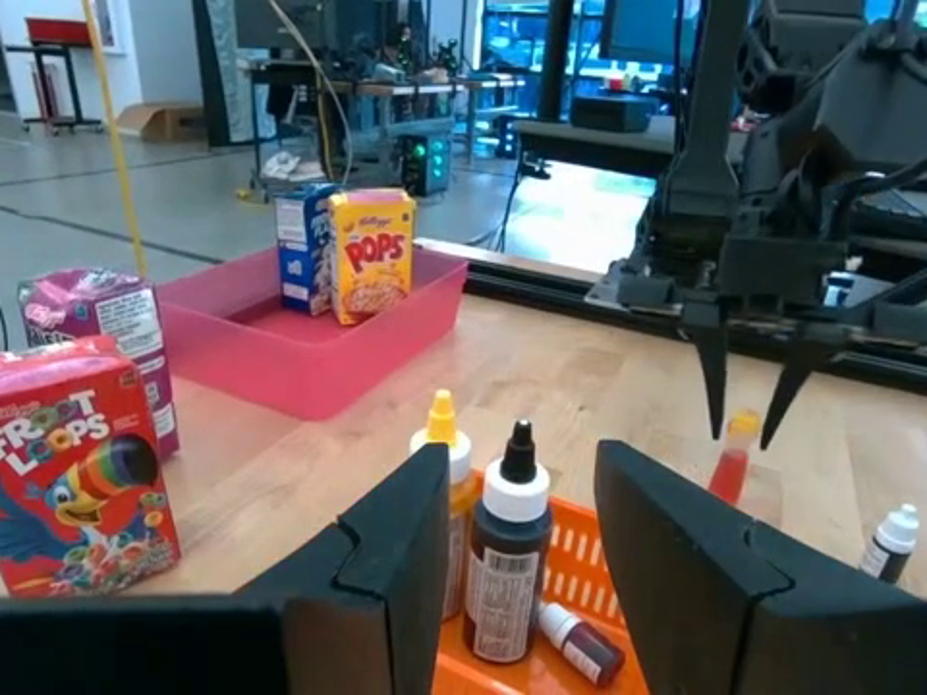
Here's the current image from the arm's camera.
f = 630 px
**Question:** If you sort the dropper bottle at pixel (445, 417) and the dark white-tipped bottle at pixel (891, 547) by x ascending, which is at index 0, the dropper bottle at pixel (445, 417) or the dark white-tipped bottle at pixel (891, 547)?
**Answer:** the dropper bottle

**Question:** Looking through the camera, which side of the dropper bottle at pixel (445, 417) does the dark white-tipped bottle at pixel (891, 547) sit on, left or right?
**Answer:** right

